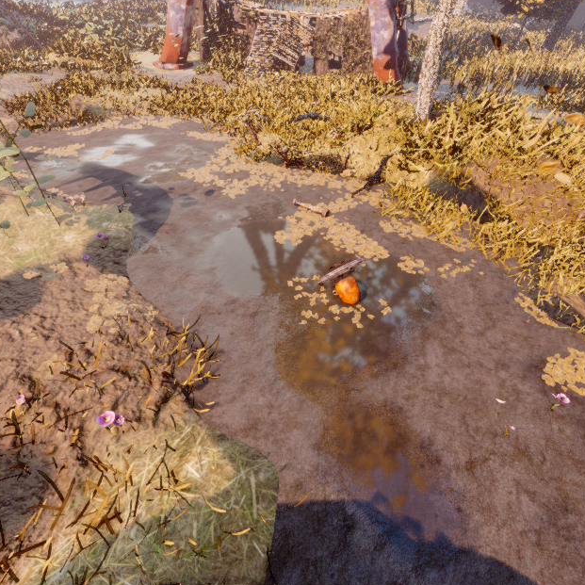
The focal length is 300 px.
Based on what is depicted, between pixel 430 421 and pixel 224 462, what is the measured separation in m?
2.92

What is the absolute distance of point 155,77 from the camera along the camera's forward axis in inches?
662

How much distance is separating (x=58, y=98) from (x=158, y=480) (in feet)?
55.0

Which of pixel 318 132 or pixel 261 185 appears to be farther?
pixel 318 132

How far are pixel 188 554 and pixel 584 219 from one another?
10815 mm

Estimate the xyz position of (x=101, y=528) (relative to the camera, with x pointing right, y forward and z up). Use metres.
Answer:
(-1.86, 2.93, -2.30)

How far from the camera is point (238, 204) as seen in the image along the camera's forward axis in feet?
28.5

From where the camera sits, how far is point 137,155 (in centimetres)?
1085

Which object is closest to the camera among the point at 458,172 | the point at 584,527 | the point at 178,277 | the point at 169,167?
the point at 584,527

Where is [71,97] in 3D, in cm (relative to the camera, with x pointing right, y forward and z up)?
(-963, 1331, 848)

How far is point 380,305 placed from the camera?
6014mm

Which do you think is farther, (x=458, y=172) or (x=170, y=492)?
(x=458, y=172)

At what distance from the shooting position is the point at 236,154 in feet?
37.7

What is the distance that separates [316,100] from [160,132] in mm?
7751

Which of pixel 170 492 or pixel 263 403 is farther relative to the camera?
pixel 263 403

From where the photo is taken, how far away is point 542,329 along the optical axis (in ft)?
18.9

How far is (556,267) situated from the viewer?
704 centimetres

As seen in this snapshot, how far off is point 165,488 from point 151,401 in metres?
1.23

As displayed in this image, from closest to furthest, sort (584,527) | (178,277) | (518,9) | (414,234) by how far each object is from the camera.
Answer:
1. (584,527)
2. (178,277)
3. (414,234)
4. (518,9)

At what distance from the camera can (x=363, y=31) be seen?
18.9m

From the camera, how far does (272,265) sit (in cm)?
677

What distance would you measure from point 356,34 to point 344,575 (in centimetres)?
2521

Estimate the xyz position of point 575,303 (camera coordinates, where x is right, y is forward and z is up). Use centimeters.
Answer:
(582, 615, -23)
